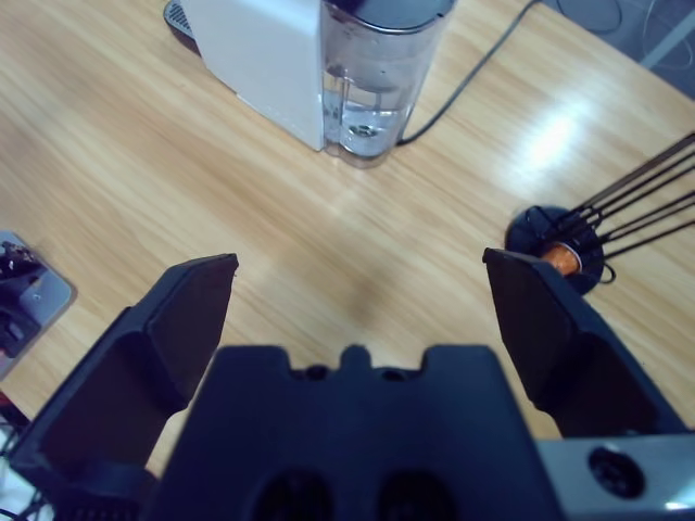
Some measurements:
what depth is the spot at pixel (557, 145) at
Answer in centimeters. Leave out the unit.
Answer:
40.5
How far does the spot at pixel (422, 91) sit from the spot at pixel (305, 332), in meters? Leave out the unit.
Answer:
0.333
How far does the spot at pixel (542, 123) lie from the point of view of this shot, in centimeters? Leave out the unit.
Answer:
41.2
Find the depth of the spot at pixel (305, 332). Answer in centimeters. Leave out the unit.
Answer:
32.2
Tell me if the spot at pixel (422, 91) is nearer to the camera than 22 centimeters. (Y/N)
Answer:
N
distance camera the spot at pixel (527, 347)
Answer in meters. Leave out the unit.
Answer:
0.095
